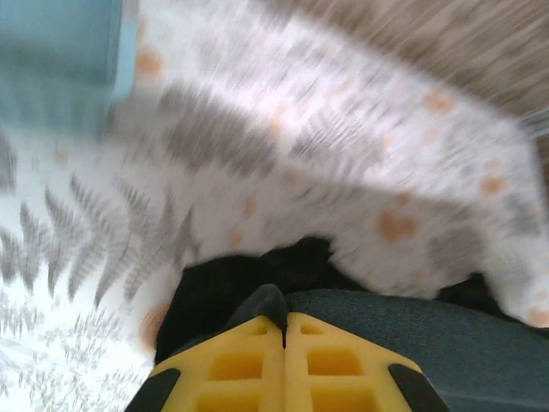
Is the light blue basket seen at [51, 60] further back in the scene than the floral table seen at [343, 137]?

no

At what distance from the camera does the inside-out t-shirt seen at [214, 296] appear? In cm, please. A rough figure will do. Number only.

28

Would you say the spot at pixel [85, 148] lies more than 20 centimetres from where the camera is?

yes

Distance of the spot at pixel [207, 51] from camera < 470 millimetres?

yes

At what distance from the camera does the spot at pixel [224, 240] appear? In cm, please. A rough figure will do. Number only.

31

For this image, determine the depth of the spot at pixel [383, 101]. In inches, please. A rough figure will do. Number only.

19

